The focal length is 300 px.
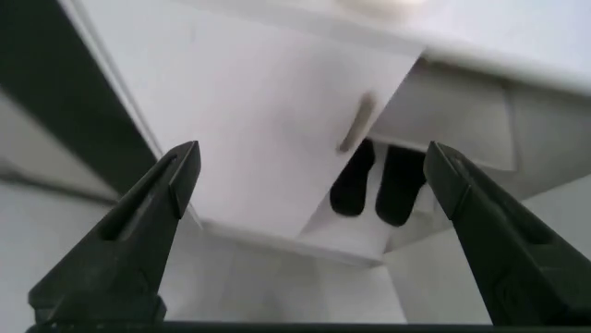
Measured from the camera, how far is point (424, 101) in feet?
1.62

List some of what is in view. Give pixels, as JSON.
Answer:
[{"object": "black slippers", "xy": [398, 188]}]

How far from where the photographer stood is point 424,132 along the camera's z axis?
479mm

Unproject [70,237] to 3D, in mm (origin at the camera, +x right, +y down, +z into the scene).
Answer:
(-625, 203, 841)

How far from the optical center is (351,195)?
0.60 m

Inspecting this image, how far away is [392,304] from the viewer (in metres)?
0.82

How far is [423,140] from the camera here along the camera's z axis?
18.66 inches

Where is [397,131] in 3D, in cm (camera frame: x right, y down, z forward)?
(16.4, -5.2, 47.4)

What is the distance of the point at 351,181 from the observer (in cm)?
60.6

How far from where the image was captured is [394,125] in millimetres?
476

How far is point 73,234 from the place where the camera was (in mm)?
845
